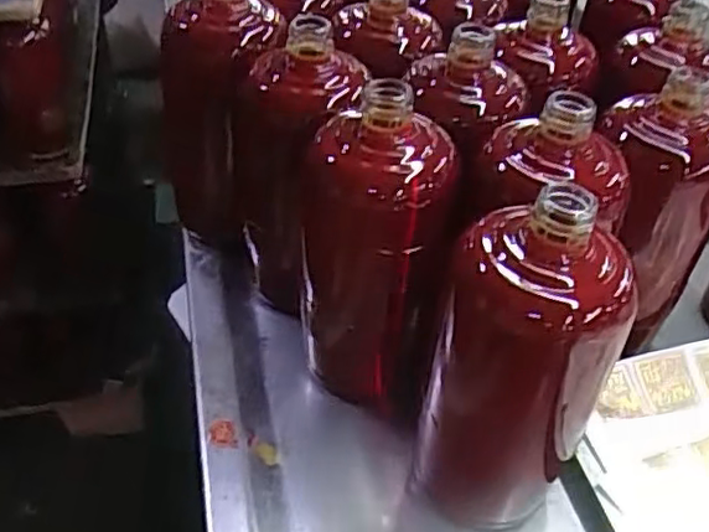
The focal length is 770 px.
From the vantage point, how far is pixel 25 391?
1177 millimetres

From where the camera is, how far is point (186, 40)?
49.5cm

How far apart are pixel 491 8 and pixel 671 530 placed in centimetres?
38.1

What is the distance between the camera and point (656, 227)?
17.98 inches

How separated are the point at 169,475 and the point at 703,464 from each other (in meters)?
0.910

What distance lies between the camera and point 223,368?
48.7 cm

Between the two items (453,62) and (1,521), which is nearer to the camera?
(453,62)

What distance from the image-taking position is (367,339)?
0.464m

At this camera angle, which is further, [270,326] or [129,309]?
[129,309]

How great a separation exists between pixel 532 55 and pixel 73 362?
916mm

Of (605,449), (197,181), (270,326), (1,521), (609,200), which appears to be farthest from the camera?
(197,181)

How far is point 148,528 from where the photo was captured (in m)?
1.159

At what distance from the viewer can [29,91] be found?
0.904 m

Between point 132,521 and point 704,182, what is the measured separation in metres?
1.004

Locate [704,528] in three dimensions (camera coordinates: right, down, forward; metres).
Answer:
(0.188, 0.141, 0.415)

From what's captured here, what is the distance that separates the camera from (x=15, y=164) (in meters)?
0.910

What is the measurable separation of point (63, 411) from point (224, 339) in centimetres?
80.1

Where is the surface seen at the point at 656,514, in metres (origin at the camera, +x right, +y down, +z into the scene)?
(0.163, 0.134, 0.416)

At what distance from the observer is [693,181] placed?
430mm

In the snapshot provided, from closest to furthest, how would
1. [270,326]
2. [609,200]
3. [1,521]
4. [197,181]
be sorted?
[609,200] → [270,326] → [1,521] → [197,181]

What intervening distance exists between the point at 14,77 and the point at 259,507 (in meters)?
0.690

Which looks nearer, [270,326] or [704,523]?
[704,523]

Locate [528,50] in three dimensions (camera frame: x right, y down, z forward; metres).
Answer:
(0.114, -0.141, 0.506)
